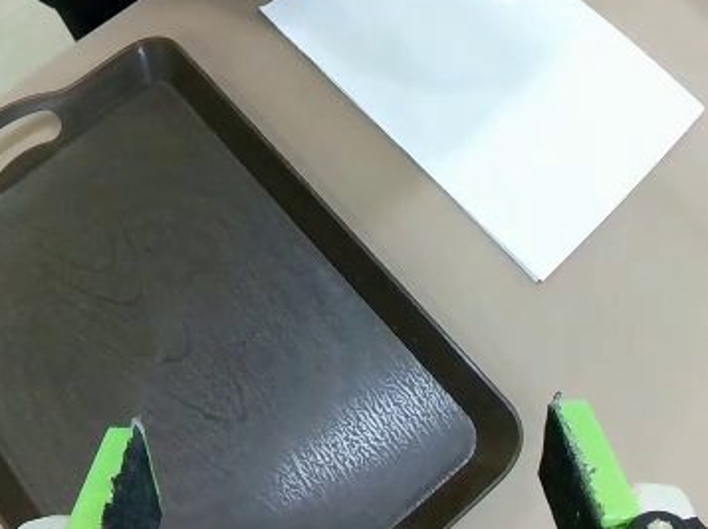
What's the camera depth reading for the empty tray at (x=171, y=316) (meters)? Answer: 0.454 m
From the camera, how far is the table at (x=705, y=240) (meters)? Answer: 0.487 m
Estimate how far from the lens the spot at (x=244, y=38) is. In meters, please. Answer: 0.525 m
